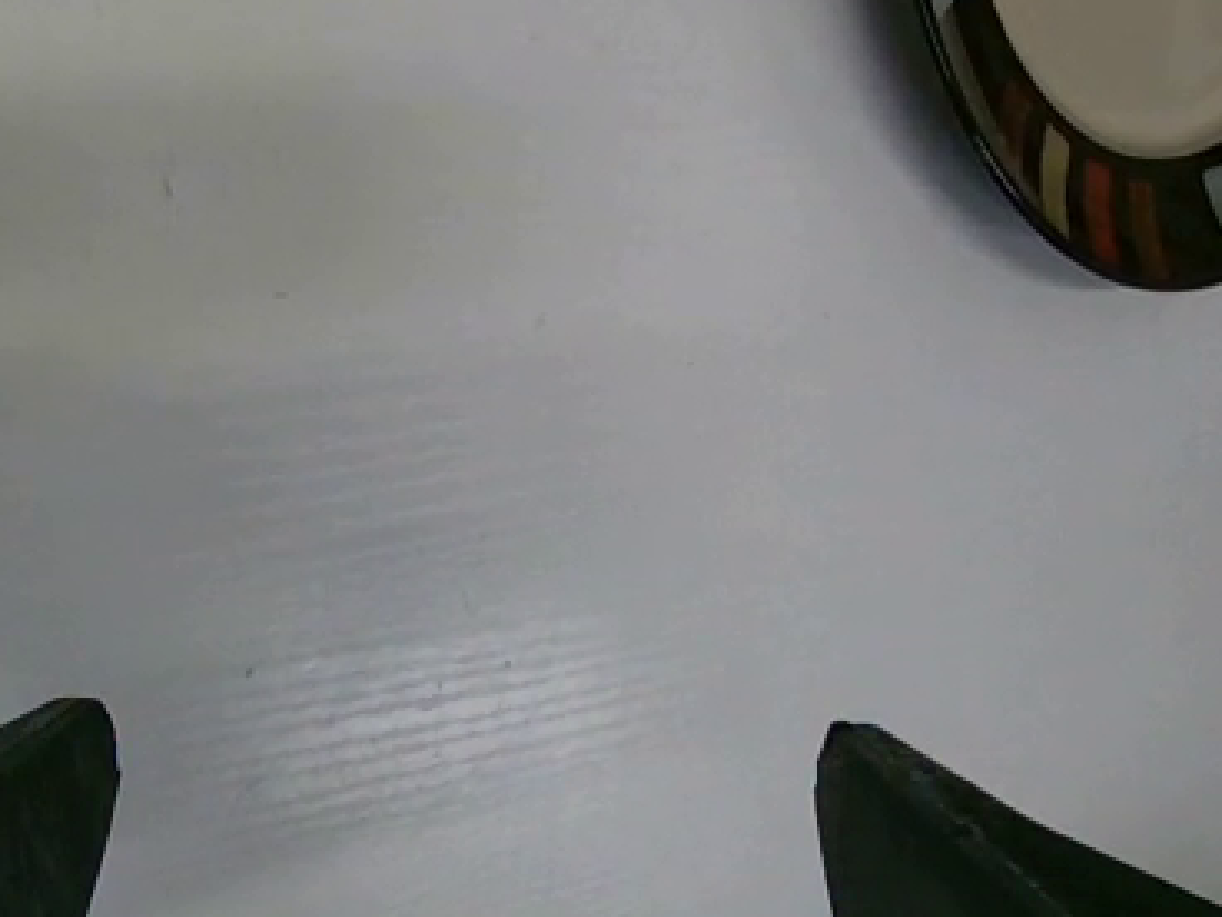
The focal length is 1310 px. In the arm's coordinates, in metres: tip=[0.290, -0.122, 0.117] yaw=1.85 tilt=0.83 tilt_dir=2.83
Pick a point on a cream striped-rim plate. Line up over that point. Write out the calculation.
Cream striped-rim plate: pixel (1160, 18)
Spot straight below the gripper: (178, 574)
Gap right in the image ≈ 0.249 m
Gap up in the image ≈ 0.120 m
Image right, in the arm's axes = (cos(yaw), sin(yaw)) = (cos(1.85), sin(1.85)) = (-0.276, 0.961)
Image up, in the arm's axes = (-sin(yaw), cos(yaw)) = (-0.961, -0.276)
Move = gap right × image right + gap up × image up = 0.249 × (-0.276, 0.961) + 0.120 × (-0.961, -0.276) = (-0.184, 0.206) m
Goal = tip + move = (0.290, -0.122) + (-0.184, 0.206) = (0.106, 0.084) m
Distance to move = √((-0.184)² + 0.206²) = 0.276 m
Already lined up (within 0.02 m)? 0.276 ≥ 0.02, so no
